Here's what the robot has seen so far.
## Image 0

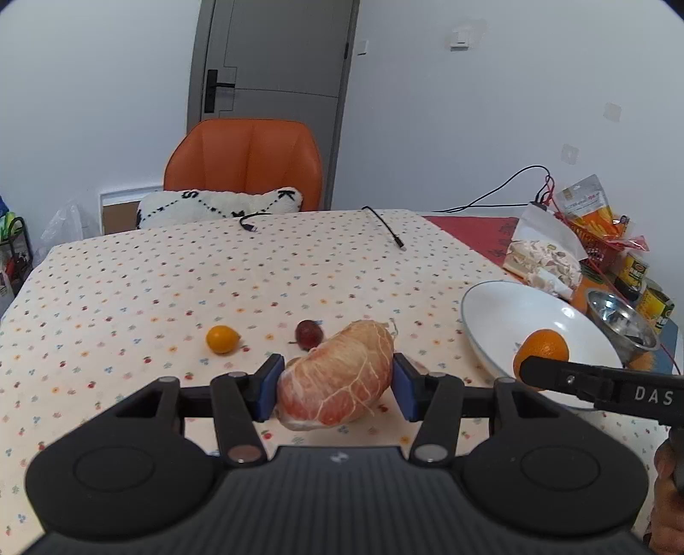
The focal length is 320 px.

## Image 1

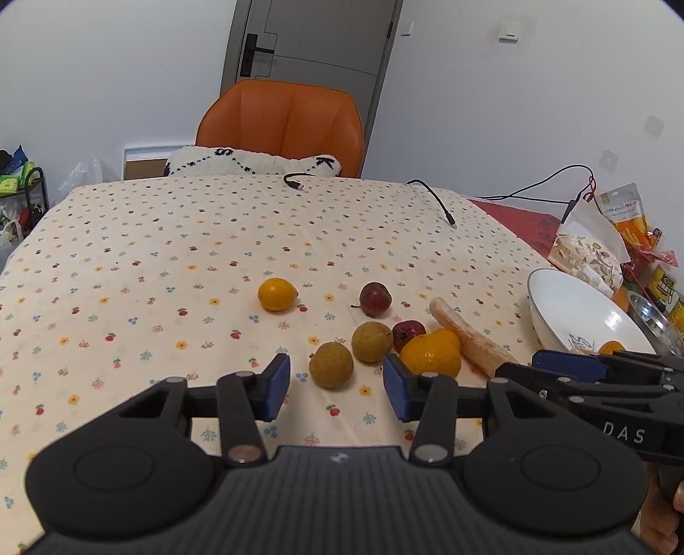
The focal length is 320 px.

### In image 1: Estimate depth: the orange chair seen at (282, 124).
83.0cm

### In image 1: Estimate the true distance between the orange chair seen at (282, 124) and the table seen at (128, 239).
71.2cm

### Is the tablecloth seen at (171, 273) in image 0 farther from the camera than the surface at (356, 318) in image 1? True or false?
true

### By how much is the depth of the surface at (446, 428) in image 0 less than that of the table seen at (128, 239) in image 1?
19.0cm

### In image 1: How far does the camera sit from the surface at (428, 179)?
135.0cm

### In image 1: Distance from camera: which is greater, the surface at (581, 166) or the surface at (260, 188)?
the surface at (581, 166)

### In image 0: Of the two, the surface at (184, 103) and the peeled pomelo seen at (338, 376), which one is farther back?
the surface at (184, 103)

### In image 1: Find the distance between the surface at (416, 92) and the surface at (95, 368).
163.2cm

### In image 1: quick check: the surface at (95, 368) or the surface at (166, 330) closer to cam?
the surface at (95, 368)

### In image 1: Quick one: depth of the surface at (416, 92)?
132.2cm

